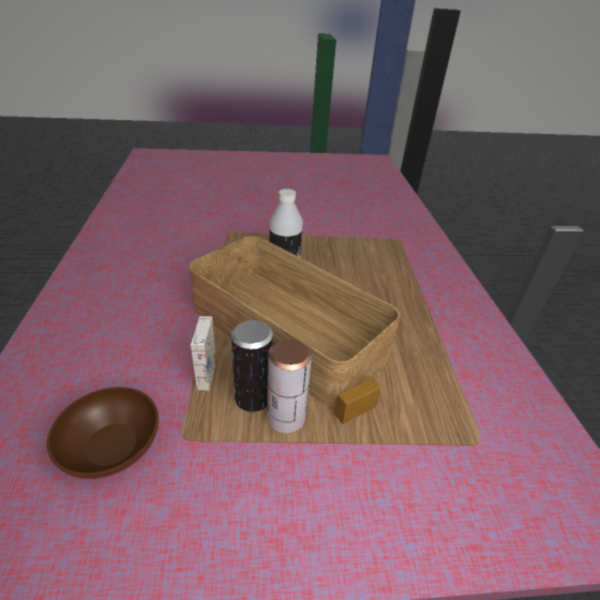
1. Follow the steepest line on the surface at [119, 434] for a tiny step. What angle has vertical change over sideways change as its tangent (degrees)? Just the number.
0
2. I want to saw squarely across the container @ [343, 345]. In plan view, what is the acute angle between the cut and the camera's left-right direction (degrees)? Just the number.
51
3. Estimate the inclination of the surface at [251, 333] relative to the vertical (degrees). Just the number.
90
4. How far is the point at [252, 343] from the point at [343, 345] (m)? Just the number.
0.237
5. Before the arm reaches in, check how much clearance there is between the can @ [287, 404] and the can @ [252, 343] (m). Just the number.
0.007
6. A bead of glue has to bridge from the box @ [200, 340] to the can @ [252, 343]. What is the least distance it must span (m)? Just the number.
0.041
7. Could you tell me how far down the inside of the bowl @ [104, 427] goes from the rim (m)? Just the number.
0.036
